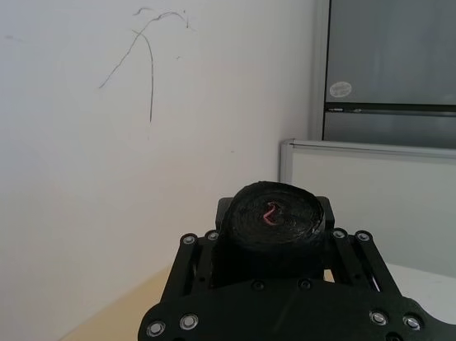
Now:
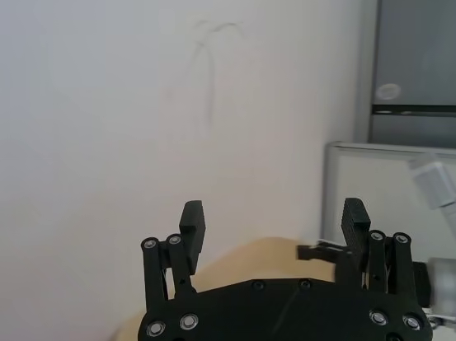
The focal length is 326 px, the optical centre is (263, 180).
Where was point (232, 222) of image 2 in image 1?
[183, 225]
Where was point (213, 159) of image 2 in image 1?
[158, 159]
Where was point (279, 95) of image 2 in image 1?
[230, 92]
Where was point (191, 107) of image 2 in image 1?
[131, 102]
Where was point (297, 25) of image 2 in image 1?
[247, 19]
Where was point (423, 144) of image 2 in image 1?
[374, 141]
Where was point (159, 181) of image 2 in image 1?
[96, 184]
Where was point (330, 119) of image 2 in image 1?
[284, 116]
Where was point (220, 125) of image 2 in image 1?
[165, 122]
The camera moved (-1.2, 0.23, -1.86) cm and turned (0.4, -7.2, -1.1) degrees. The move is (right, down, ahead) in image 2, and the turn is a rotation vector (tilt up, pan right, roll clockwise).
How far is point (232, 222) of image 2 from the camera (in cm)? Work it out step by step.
Match in image 1: (183, 225)
Lens distortion: small
Without the rotation = (183, 225) rotated by (-0.4, 7.2, 1.1) degrees = (224, 225)
Disparity in x = 224 - 232 = -8 px, too small to triangulate
Depth by eye: about 54.8 cm
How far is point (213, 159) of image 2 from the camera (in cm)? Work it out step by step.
Match in image 1: (158, 159)
Lens distortion: small
Without the rotation = (158, 159) rotated by (-0.4, 7.2, 1.1) degrees = (202, 160)
Disparity in x = 202 - 213 = -11 px
Pixels from centre = 202 - 263 = -61 px
Depth = (focal length * move right - pixels from centre * move ahead) / disparity = (326 * (-1.2) - (-61) * (-1.86)) / (-11) = (-391.2 - 113.46) / (-11) = -504.66 / (-11) = 45.9 cm
